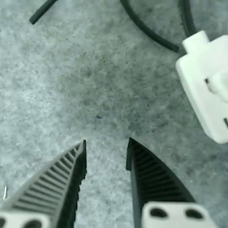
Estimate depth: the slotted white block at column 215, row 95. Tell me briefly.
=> Roughly 4.1 in.
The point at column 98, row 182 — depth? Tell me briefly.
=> Roughly 5.5 in.
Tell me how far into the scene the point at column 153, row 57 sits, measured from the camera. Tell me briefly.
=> 4.9 in, roughly.
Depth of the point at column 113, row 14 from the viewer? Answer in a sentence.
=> Its depth is about 4.8 in.
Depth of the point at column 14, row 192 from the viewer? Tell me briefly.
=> Estimated at 5.9 in.
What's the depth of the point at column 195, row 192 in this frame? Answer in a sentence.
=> The depth is 5.4 in.
